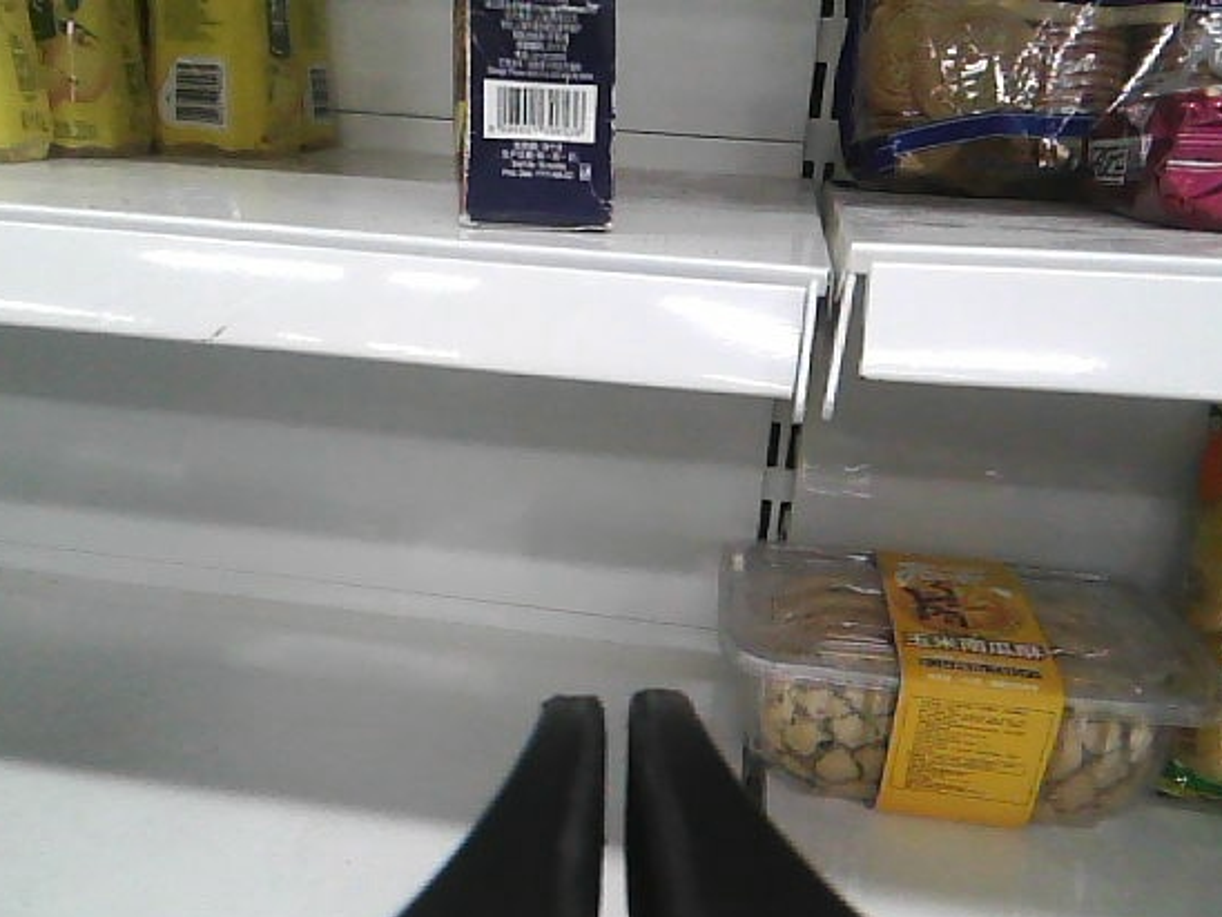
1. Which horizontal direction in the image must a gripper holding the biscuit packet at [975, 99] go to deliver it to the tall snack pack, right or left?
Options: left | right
left
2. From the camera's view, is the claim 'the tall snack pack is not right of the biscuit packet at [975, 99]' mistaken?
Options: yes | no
no
